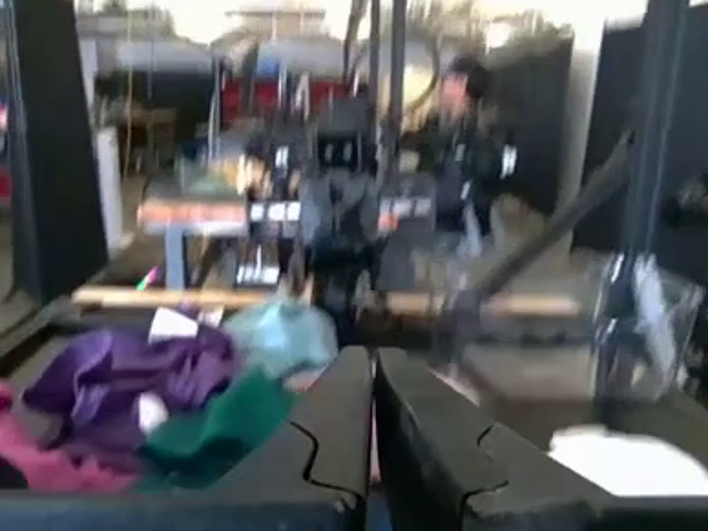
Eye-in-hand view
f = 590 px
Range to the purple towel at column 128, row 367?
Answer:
20.4in.
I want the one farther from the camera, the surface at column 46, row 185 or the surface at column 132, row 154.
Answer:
The surface at column 132, row 154.
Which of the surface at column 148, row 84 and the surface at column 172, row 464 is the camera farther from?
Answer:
The surface at column 148, row 84.
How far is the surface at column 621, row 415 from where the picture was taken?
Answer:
22.4in.
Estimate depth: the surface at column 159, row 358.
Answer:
21.5in.
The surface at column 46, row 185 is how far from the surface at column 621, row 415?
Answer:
137.3in.
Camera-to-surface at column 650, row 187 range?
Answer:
26.7in.
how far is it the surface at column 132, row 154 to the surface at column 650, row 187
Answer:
182.4in.
